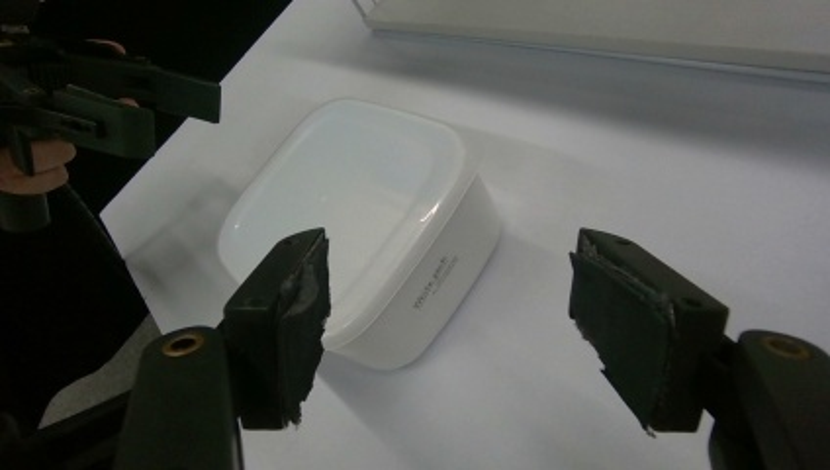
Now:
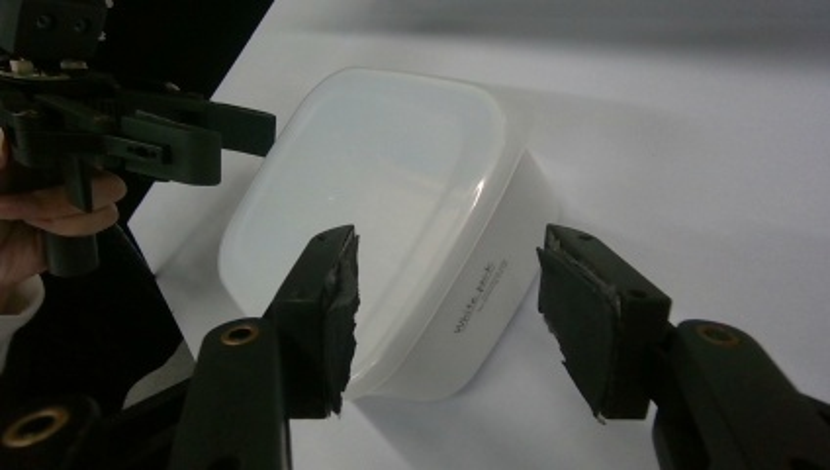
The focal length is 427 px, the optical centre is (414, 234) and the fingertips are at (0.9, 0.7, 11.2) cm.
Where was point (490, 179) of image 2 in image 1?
[447, 196]
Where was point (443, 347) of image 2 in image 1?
[403, 319]
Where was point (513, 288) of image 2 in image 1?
[463, 279]
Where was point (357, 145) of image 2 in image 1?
[346, 162]
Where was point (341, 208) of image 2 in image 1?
[327, 210]
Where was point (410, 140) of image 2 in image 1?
[389, 163]
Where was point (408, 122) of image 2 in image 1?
[389, 149]
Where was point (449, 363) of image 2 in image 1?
[405, 335]
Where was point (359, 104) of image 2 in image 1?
[352, 129]
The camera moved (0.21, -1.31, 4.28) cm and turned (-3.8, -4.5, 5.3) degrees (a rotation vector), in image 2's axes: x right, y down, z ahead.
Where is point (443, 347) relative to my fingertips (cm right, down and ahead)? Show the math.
Match in image 1: (403, 319)
Lens distortion: small
Corrected for the turn = (403, 319) rotated by (3.8, 4.5, -5.3) degrees = (443, 289)
Disparity in y = 289 − 347 = -58 px
Pixels from centre = 289 − 234 = 55 px
Depth = (focal length × move down − pixels from centre × move ahead) ÷ disparity = (427 × (-1.31) − 55 × 4.28) ÷ (-58) = (-559.37 − 235.4) ÷ (-58) = -794.77 ÷ (-58) = 13.7 cm
Right of the camera = (x − centre x) × depth ÷ focal length = (443 − 414) × 13.7 ÷ 427 = 0.9 cm
Down from the camera = (y − centre y) × depth ÷ focal length = (347 − 234) × 13.7 ÷ 427 = 3.6 cm
Offset = (right, down, depth) − fingertips = (0.9, 3.6, 13.7) − (0.9, 0.7, 11.2) = (0.0, 2.9, 2.5) cm
If I closed now, would that point be between the fingertips? no
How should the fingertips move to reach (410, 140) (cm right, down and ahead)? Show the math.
Match in image 1: (389, 163)
Lens distortion: small
Corrected for the turn = (389, 163) rotated by (3.8, 4.5, -5.3) degrees = (415, 135)
Disparity in x = 415 − 410 = 5 px, too small to triangulate
Depth by eye ≈ 14.7 cm
Right of the camera = (x − centre x) × depth ÷ focal length = (410 − 414) × 14.7 ÷ 427 = -0.1 cm
Down from the camera = (y − centre y) × depth ÷ focal length = (140 − 234) × 14.7 ÷ 427 = -3.2 cm
Offset = (right, down, depth) − fingertips = (-0.1, -3.2, 14.7) − (0.9, 0.7, 11.2) = (-1.0, -3.9, 3.5) cm
If I closed now, would that point be between the fingertips? no
